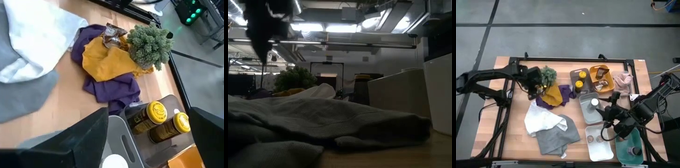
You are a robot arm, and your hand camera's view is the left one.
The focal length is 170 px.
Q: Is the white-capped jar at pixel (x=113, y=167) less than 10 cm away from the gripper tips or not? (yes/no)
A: no
